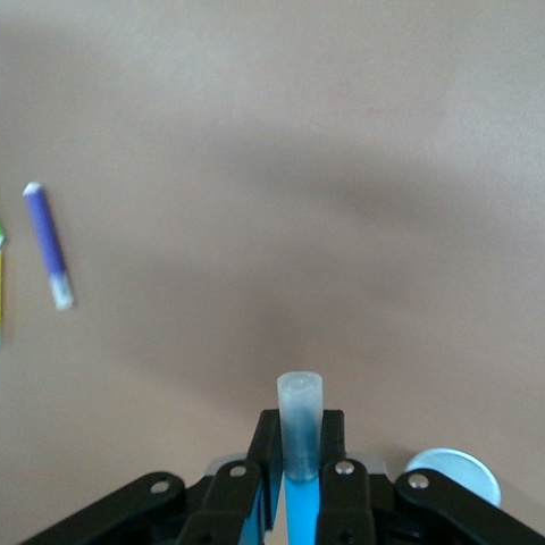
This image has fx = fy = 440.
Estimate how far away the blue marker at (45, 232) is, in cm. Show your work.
True span ≈ 13.8 cm
Opposite edges: (31, 183), (67, 308)
Span in pixels = √((67 − 31)² + (308 − 183)²) = 130 px
Depth = focal length × true span ÷ span in pixels = 440 × 13.8 ÷ 130 = 46.7 cm
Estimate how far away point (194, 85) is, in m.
0.383
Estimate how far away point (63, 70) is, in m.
0.423
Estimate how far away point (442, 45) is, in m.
0.315
